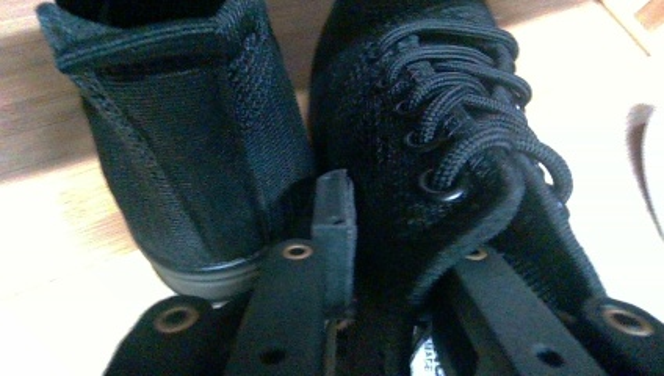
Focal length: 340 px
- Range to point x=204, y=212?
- Looks like 9.5cm.
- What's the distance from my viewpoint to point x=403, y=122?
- Roughly 9.3cm from the viewpoint.
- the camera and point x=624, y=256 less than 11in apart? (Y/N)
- Y
